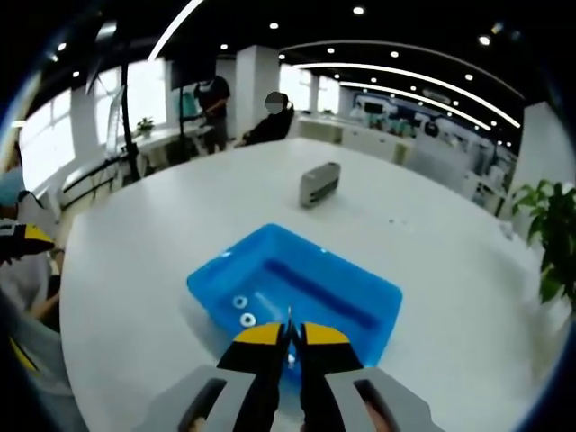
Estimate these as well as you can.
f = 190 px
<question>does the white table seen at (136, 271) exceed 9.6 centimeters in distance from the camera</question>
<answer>yes</answer>
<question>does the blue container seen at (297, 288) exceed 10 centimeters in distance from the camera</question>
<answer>yes</answer>
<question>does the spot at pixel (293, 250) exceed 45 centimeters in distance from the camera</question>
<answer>no</answer>
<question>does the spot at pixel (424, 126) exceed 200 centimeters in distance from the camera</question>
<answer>yes</answer>
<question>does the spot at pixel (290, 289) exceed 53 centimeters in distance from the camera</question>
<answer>no</answer>
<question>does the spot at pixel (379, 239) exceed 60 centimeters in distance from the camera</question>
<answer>no</answer>
